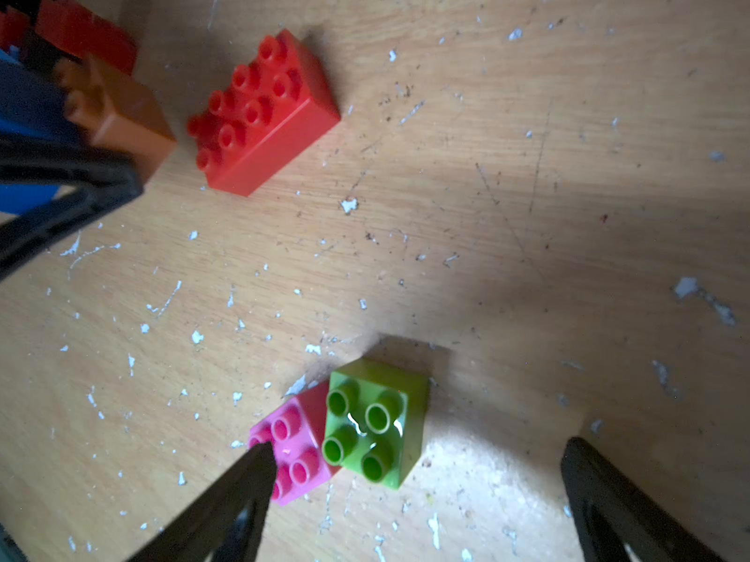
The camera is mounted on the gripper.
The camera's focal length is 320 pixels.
end effector to the green brick at 384,393 axial ... 0.016 meters
hand lateral shift for the green brick at 384,393 ... 0.009 meters to the left
the small square pink plastic brick at 290,428 sideways distance from gripper ... 0.045 meters to the left
the small square pink plastic brick at 290,428 approach depth from the fingertips ... 0.019 meters
